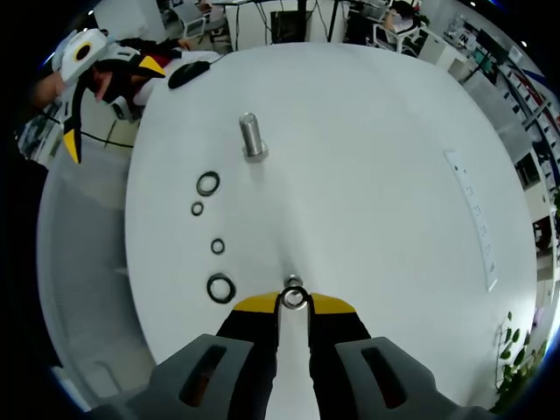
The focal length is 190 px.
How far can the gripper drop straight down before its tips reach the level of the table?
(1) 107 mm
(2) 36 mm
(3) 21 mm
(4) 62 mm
4

